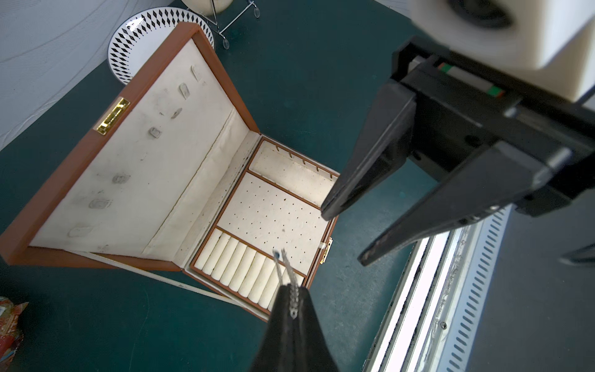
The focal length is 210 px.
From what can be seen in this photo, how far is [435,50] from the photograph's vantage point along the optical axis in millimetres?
112

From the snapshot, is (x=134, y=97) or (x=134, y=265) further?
(x=134, y=265)

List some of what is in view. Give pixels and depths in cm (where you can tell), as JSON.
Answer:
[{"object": "jewelry chain", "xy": [289, 269]}, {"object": "jewelry box", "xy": [138, 167], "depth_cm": 21.2}]

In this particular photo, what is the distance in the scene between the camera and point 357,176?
115mm

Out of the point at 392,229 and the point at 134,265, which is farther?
the point at 134,265

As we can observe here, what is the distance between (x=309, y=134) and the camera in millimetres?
421

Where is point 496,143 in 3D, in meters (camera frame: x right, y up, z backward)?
(0.085, 0.014, -0.087)

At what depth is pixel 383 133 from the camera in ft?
0.364

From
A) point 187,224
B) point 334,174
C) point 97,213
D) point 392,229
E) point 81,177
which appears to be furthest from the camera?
point 334,174

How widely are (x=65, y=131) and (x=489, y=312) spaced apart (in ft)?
2.694

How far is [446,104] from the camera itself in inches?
3.95

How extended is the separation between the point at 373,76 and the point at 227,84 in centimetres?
34.8

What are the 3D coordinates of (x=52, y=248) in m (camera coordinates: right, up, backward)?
(-0.197, -0.053, -0.169)

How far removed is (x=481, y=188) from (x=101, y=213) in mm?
281

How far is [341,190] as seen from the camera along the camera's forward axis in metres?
0.117

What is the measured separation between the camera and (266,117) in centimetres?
42.7

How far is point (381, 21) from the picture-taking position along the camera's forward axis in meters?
0.518

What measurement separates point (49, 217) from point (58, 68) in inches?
16.74
